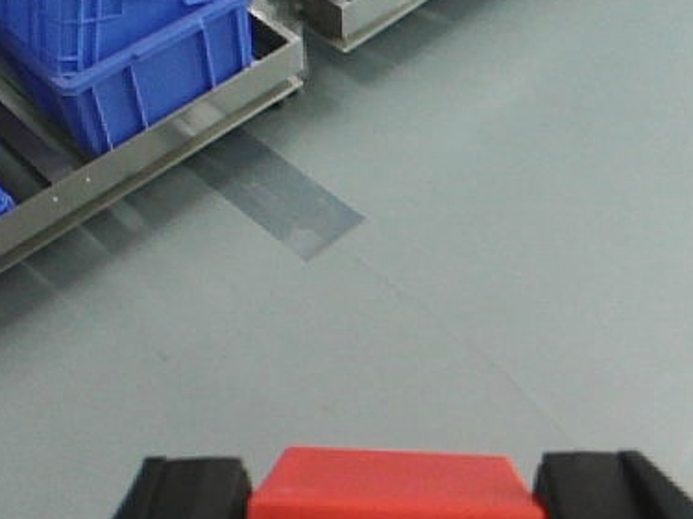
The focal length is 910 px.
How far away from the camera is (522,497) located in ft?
0.369

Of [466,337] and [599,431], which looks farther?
[466,337]

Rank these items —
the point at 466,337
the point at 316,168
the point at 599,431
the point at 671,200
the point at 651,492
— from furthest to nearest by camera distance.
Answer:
the point at 316,168, the point at 671,200, the point at 466,337, the point at 599,431, the point at 651,492

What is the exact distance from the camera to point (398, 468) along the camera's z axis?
12.8cm

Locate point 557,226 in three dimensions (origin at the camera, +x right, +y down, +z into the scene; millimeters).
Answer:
(341, -54, 1461)

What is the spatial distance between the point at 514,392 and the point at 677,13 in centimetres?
99.0

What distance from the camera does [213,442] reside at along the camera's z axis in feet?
4.177

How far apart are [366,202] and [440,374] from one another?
38.9 cm

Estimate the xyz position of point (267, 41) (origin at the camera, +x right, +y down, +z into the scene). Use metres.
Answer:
(-0.136, -0.377, 1.588)

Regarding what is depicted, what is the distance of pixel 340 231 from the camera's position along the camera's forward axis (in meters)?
1.523

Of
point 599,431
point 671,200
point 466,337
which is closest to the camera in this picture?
point 599,431

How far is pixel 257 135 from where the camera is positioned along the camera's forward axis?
5.692 ft

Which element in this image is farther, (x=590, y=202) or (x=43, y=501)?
(x=590, y=202)

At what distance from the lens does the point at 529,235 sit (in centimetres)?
145.3

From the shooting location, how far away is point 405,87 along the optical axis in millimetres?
1776

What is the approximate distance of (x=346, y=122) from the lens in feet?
5.657

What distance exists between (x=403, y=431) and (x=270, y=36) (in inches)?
28.86

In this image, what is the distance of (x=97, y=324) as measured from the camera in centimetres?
145.6

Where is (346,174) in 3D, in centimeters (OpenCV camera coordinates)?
(0.1, -15.2, 162.4)

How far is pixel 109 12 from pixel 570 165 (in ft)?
2.564

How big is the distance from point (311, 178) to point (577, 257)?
49.8cm

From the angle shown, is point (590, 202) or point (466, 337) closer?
point (466, 337)

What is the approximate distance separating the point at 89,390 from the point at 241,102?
53.1cm
